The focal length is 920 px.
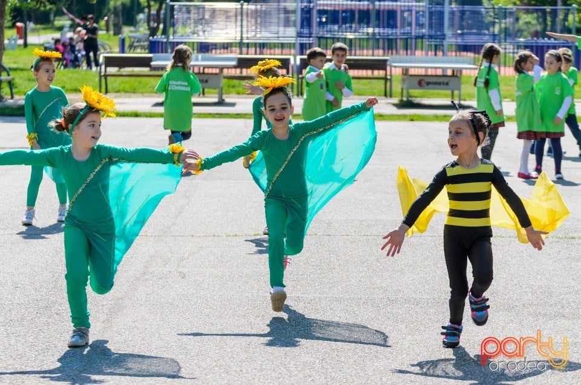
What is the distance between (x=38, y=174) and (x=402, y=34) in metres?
21.2

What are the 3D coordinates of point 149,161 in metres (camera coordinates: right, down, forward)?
(-0.94, -0.21, 6.11)

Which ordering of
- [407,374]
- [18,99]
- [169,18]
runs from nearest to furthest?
[407,374] < [18,99] < [169,18]

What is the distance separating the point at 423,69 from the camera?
29.9 m

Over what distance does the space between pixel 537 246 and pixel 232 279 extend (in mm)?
2645

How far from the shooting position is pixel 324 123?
22.6ft

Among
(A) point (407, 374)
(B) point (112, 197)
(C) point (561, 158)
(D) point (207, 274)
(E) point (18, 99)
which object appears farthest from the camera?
(E) point (18, 99)

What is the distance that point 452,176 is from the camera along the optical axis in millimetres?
5773

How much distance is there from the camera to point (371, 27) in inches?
1160

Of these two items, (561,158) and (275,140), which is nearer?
(275,140)

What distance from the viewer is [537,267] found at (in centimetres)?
791

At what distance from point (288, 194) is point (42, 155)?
183 centimetres

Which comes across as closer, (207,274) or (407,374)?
(407,374)

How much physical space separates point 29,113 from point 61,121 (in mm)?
3643

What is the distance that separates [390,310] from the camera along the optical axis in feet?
21.8

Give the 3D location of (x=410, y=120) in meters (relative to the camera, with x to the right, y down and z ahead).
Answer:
(2.56, -1.54, 19.52)

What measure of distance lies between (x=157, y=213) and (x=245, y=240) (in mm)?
1645

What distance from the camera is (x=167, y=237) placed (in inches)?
354

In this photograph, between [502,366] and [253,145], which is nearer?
[502,366]

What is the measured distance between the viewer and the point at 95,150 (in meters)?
6.06

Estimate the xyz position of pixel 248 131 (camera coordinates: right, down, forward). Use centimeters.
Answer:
(-79, -114, 1711)

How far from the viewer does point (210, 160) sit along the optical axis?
6516 millimetres

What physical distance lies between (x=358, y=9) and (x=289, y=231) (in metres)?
24.0
